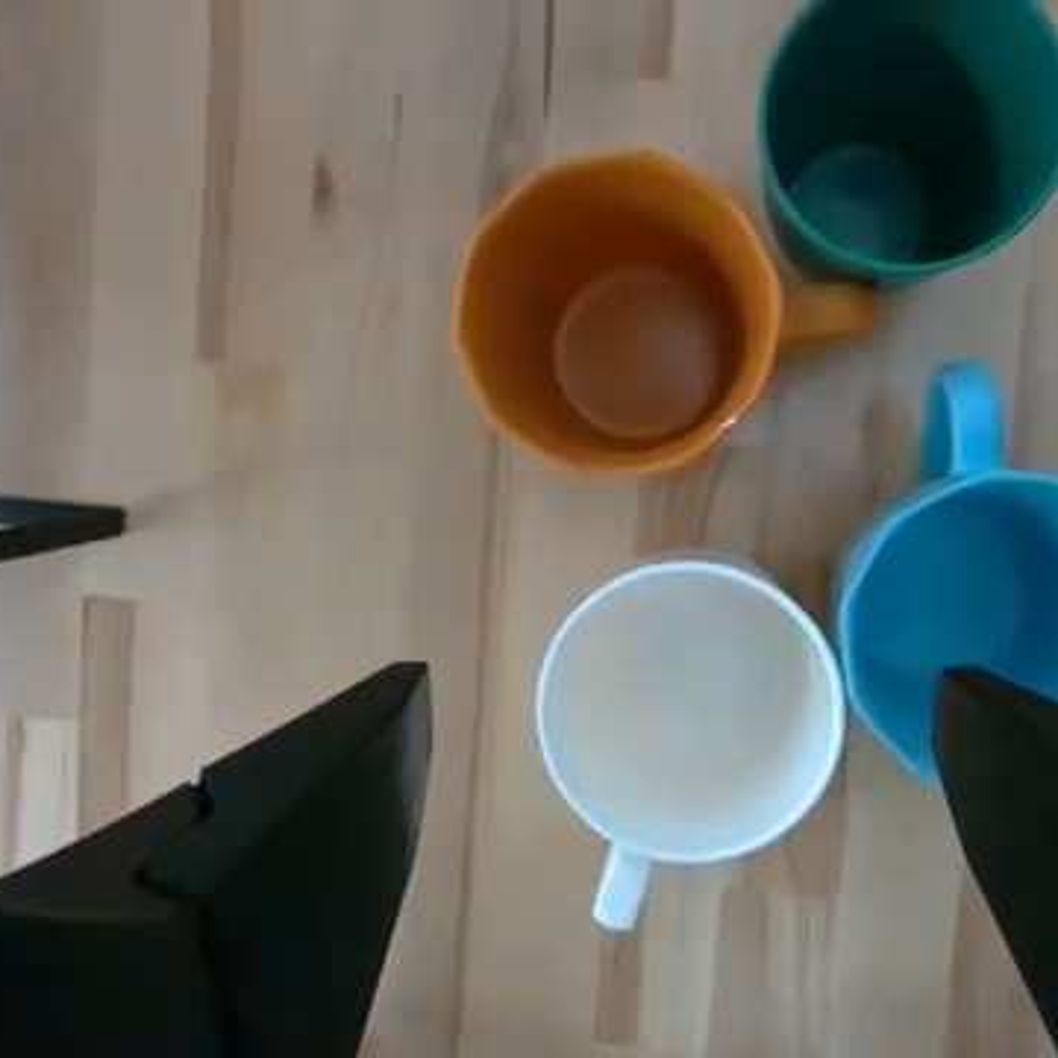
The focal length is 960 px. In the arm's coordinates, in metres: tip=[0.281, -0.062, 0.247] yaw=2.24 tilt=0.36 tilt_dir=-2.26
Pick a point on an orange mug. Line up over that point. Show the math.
Orange mug: pixel (627, 312)
Spot straight below the gripper: (681, 604)
Error right in the image: about -0.019 m
Error up in the image: about 0.100 m
Image right, in the arm's axes = (cos(yaw), sin(yaw)) = (cos(2.24), sin(2.24)) = (-0.620, 0.784)
Image up, in the arm's axes = (-sin(yaw), cos(yaw)) = (-0.784, -0.620)
Move = error right * image right + error up * image up = -0.019 * (-0.620, 0.784) + 0.100 * (-0.784, -0.620) = (-0.067, -0.077) m
Goal = tip + move = (0.281, -0.062) + (-0.067, -0.077) = (0.214, -0.139) m
Length of the move = sqrt((-0.067)^2 + (-0.077)^2) = 0.102 m
Lined up before moving (within 0.02 m)? 0.102 >= 0.02, so no
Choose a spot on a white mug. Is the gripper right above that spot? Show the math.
White mug: pixel (692, 695)
Spot straight below the gripper: (681, 604)
Error right in the image: about 0.003 m
Error up in the image: about -0.029 m
Image right, in the arm's axes = (cos(yaw), sin(yaw)) = (cos(2.24), sin(2.24)) = (-0.620, 0.784)
Image up, in the arm's axes = (-sin(yaw), cos(yaw)) = (-0.784, -0.620)
Move = error right * image right + error up * image up = 0.003 * (-0.620, 0.784) + (-0.029) * (-0.784, -0.620) = (0.021, 0.020) m
Goal = tip + move = (0.281, -0.062) + (0.021, 0.020) = (0.302, -0.042) m
Length of the move = sqrt(0.021^2 + 0.020^2) = 0.029 m
Lined up (within 0.02 m)? 0.029 >= 0.02, so no
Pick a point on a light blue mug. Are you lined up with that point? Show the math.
Light blue mug: pixel (1006, 574)
Spot straight below the gripper: (681, 604)
Error right in the image: about 0.115 m
Error up in the image: about 0.006 m
Image right, in the arm's axes = (cos(yaw), sin(yaw)) = (cos(2.24), sin(2.24)) = (-0.620, 0.784)
Image up, in the arm's axes = (-sin(yaw), cos(yaw)) = (-0.784, -0.620)
Move = error right * image right + error up * image up = 0.115 * (-0.620, 0.784) + 0.006 * (-0.784, -0.620) = (-0.076, 0.086) m
Goal = tip + move = (0.281, -0.062) + (-0.076, 0.086) = (0.205, 0.024) m
Length of the move = sqrt((-0.076)^2 + 0.086^2) = 0.115 m
Lined up (within 0.02 m)? 0.115 >= 0.02, so no
